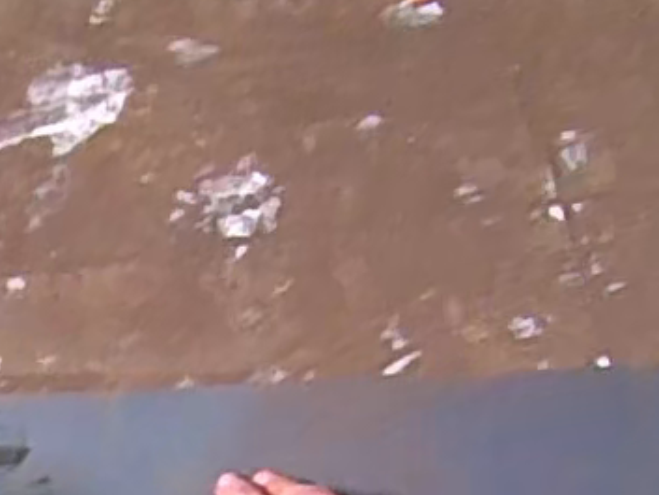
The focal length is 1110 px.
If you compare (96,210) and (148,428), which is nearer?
(148,428)

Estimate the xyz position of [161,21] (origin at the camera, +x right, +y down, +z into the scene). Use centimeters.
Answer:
(-9.4, -12.7, 62.2)

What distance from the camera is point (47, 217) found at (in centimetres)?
56.8

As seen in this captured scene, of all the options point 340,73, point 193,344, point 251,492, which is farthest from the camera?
point 340,73

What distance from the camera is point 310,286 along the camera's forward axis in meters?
0.56

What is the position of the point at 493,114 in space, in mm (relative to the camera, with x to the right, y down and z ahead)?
(89, -72, 609)

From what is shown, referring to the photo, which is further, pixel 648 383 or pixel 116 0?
pixel 116 0

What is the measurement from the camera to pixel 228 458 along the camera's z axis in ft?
1.68

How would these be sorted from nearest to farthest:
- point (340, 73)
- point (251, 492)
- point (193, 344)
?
point (251, 492) → point (193, 344) → point (340, 73)

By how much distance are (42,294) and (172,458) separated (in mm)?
110

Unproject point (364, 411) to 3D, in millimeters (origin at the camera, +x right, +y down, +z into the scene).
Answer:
(17, 78, 527)

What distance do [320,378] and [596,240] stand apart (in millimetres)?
161

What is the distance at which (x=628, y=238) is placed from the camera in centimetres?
57.5

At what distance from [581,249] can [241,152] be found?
0.18m

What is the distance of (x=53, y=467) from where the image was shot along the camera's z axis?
1.645ft

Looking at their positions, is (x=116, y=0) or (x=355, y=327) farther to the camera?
(x=116, y=0)

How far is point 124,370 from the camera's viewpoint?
1.741ft

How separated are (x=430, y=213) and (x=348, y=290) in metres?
0.06

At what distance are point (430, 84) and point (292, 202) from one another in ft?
0.35

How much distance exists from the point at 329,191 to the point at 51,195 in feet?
0.48

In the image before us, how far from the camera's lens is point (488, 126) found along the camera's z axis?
606 mm

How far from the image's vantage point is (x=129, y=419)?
0.52 metres

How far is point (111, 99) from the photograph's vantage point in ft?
1.97
